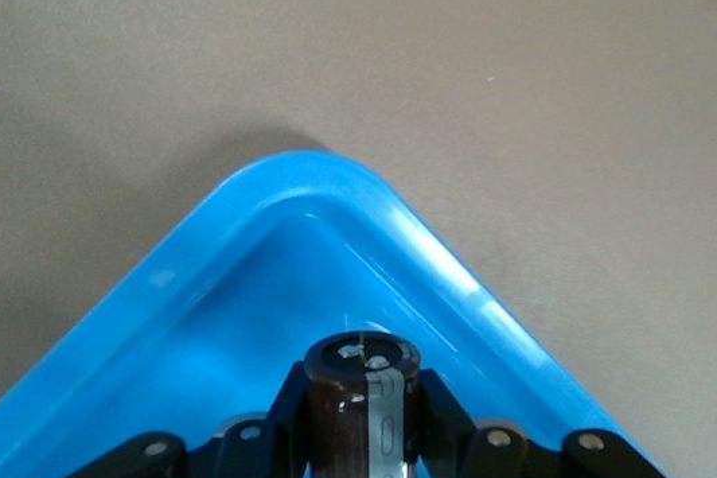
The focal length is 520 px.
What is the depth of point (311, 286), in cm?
19.0
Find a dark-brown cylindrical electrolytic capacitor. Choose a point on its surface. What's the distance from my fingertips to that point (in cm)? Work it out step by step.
Where the fingertips would meet: pixel (367, 411), depth ≈ 16.4 cm
Dark-brown cylindrical electrolytic capacitor: pixel (363, 380), depth ≈ 13.0 cm
Ahead = object depth − fingertip depth = 13.0 − 16.4 = -3.4 cm
Right of the fingertips ≈ 0.1 cm
Down from the fingertips ≈ -2.1 cm
Total distance = √(ahead² + right² + down²) = √((-3.4)² + 0.1² + (-2.1)²) = 4.0 cm
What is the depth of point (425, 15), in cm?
18.7
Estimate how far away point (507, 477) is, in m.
0.100
